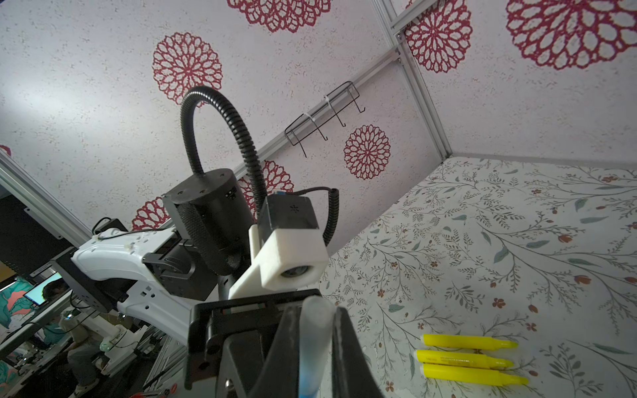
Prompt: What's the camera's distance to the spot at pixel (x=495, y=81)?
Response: The depth is 20.9 inches.

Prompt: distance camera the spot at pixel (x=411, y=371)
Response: The camera is 13.8 inches from the spot at pixel (x=411, y=371).

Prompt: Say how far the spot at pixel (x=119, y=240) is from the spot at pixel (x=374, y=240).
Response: Just about 22.2 inches.

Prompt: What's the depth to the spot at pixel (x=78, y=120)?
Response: Somewhere near 22.1 inches.

